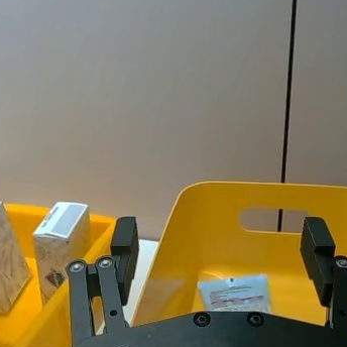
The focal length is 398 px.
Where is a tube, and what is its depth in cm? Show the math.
Position in the image: (235, 294)
Edge pixels: (202, 298), (268, 293)
Apparent span = √((268 - 202)² + (298 - 293)²) = 66 px
Actual span ≈ 7.3 cm
Distance from the camera = focal length × actual span / apparent span = 398 × 7.3 / 66 = 44.0 cm
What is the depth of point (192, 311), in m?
0.410
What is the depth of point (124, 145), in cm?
49.0
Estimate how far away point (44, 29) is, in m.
0.454
